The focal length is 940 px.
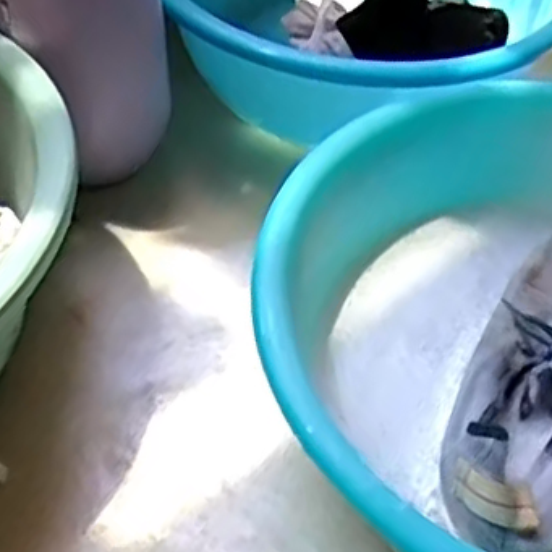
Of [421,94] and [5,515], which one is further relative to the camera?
[421,94]

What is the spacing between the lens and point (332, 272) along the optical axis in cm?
63.4

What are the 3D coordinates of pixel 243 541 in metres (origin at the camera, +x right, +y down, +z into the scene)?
(-0.019, 0.154, 0.560)

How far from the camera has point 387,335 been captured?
0.606 m

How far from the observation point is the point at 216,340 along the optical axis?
64.9cm

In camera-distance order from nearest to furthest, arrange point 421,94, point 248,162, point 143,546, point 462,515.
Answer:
point 462,515 → point 143,546 → point 421,94 → point 248,162

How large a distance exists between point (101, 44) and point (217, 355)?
0.745ft

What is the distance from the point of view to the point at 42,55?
0.628 meters

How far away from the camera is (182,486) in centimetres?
58.0

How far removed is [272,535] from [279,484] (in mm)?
32

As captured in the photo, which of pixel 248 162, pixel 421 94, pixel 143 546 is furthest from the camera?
pixel 248 162

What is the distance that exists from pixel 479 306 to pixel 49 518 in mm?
301

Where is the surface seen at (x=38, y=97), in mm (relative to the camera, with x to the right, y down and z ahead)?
(-152, -114, 595)

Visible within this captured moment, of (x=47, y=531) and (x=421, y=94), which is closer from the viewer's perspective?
(x=47, y=531)

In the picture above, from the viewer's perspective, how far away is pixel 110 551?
55.6cm

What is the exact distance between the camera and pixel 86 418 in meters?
0.611

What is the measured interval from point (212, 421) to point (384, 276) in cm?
15.0

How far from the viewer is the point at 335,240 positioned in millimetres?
647

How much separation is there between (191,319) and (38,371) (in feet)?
0.355

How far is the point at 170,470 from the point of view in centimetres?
58.9

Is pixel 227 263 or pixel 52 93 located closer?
pixel 52 93

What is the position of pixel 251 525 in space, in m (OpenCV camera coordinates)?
(-0.014, 0.146, 0.567)

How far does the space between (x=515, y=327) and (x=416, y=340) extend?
0.206 feet
